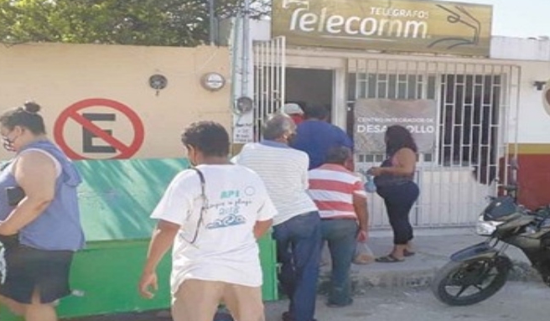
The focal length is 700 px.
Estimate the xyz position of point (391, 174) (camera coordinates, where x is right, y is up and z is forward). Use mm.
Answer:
(1091, -134, 6538)

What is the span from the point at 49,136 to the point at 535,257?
4.35m

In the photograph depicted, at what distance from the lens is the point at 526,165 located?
8553 mm

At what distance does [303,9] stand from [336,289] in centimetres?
284

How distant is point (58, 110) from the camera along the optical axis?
6544 mm

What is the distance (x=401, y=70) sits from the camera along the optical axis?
315 inches

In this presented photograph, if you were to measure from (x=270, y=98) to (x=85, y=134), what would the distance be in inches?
73.6

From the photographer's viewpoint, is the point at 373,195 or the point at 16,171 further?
the point at 373,195

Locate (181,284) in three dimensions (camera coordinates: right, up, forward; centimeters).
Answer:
(-44, -59, 332)

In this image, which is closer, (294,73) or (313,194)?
(313,194)

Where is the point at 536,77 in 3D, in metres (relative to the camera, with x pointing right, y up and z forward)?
(3.17, 1.01, 8.55)

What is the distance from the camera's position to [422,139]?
319 inches

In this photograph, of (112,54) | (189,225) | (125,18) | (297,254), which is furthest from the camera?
(125,18)

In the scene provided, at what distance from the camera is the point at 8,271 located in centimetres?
392

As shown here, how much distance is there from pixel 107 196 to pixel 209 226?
1.89 m

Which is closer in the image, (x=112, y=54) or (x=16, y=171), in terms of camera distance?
(x=16, y=171)

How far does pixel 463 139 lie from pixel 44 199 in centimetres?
582

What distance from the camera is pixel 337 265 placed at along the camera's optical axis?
5394 mm

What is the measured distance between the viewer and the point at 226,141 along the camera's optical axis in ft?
11.2

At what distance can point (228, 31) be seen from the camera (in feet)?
24.1

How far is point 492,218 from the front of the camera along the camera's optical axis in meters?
5.32

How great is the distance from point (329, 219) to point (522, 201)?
4266 millimetres

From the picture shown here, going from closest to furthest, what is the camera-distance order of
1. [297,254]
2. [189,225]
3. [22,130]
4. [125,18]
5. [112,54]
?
[189,225]
[22,130]
[297,254]
[112,54]
[125,18]
